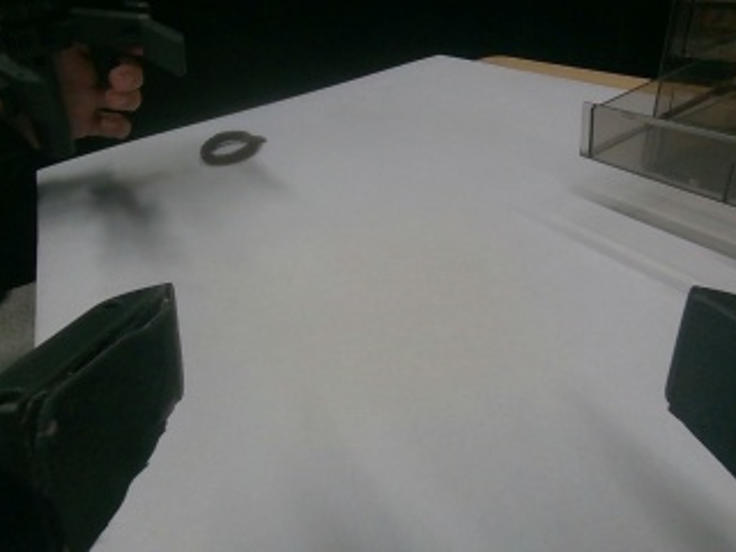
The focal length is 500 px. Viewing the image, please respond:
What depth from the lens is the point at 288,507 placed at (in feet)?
0.546

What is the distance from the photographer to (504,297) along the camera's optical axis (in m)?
0.239

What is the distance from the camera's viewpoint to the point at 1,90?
26.0cm

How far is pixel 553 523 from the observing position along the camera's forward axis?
15.0cm

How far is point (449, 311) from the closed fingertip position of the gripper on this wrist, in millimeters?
128

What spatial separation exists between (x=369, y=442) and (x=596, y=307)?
120 millimetres

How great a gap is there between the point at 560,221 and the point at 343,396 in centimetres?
16.8

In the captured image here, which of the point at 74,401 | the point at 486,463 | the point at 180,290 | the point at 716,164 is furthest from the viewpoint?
the point at 180,290

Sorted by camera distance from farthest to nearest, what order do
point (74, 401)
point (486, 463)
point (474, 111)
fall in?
point (474, 111), point (486, 463), point (74, 401)

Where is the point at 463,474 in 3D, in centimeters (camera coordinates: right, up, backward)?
(3.2, -6.7, -16.7)

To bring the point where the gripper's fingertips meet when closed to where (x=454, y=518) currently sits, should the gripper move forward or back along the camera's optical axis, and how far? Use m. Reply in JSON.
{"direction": "forward", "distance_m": 0.043}

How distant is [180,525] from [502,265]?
7.29 inches

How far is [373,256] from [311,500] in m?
0.147

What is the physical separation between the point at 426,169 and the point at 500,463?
0.249m

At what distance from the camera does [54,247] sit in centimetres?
35.5

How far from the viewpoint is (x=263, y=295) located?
0.268 metres

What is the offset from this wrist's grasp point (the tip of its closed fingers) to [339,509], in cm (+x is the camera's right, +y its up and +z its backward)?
(-1.9, -7.0, -5.1)

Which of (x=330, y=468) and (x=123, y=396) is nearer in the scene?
(x=123, y=396)

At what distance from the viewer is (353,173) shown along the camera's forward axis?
0.386 m

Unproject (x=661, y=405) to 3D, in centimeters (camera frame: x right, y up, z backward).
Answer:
(10.5, -4.7, -17.7)

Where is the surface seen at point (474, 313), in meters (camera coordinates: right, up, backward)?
(0.050, -0.018, -0.233)

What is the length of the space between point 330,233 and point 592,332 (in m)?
0.164

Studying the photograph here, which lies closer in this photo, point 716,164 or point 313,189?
point 716,164

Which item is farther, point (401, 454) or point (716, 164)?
point (716, 164)

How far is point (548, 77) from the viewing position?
52.0cm

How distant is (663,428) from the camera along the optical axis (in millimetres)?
170

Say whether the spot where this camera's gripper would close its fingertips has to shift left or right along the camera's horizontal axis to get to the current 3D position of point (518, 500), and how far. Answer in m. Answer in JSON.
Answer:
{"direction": "right", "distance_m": 0.038}
